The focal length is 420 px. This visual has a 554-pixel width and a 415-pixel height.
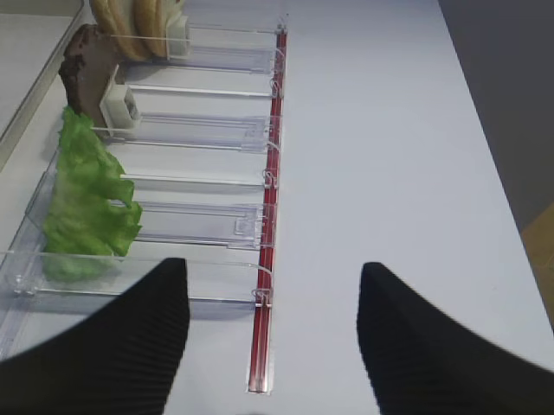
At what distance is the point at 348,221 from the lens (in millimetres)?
341

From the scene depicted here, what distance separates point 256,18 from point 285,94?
142mm

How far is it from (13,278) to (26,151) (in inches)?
5.03

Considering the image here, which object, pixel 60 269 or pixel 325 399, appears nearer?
pixel 325 399

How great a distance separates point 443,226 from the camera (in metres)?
0.34

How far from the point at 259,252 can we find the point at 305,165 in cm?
9.7

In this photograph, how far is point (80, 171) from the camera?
0.26 meters

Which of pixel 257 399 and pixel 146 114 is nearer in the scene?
pixel 257 399

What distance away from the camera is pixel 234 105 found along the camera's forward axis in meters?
0.42

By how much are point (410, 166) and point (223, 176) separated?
0.17 meters

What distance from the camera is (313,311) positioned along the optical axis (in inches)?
11.60

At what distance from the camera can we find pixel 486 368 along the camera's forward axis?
0.219 ft

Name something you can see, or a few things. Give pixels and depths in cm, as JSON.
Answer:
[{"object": "lettuce", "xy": [86, 199], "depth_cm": 27.0}]

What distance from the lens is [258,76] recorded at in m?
0.45

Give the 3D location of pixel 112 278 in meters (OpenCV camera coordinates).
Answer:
(-0.120, 0.060, 0.304)

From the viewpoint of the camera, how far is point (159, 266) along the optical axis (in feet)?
0.36

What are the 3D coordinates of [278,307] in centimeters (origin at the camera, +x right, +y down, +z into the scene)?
(-0.1, 7.9, 29.5)

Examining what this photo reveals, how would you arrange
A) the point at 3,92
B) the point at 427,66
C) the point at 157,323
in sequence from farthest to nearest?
the point at 427,66, the point at 3,92, the point at 157,323
